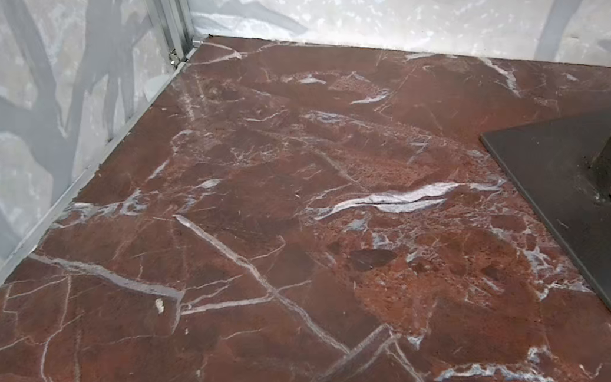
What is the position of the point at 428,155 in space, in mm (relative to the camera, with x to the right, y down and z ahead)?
(89, -23, 286)

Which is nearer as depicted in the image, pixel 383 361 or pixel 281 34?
pixel 383 361

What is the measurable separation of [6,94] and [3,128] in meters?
0.024

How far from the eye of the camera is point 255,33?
45.6cm

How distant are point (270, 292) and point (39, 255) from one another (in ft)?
0.484

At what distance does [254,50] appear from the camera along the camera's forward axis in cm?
40.5

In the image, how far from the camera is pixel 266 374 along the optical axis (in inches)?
7.40

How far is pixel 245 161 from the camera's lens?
29.4 centimetres

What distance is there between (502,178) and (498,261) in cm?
6.8

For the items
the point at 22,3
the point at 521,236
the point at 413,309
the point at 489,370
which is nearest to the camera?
the point at 489,370

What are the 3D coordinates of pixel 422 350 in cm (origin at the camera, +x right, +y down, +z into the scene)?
(5.8, 7.4, 19.1)

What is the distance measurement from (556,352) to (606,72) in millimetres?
272

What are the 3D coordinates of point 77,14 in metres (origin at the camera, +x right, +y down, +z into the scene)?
(-0.193, -0.139, 0.350)

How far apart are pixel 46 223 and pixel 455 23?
0.387 metres

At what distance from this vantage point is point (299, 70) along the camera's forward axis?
0.376 meters

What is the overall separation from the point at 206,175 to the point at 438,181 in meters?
0.162

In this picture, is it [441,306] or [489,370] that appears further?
[441,306]

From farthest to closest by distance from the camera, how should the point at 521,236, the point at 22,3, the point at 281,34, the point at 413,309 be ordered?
the point at 281,34 > the point at 22,3 > the point at 521,236 > the point at 413,309

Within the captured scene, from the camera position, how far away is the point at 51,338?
20.8 centimetres

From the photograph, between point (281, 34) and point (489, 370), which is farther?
point (281, 34)

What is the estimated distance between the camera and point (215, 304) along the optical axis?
8.48 inches

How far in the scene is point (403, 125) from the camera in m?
0.312

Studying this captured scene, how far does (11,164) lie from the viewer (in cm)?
30.6
